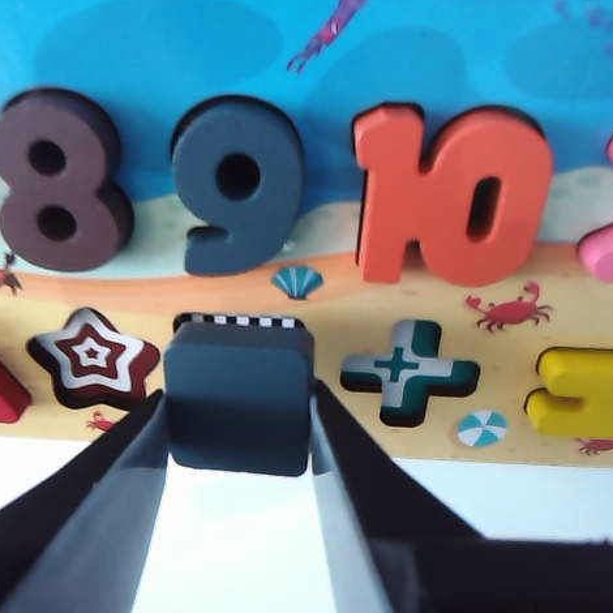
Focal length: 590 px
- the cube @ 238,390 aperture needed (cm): 2.9
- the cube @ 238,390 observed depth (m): 0.117
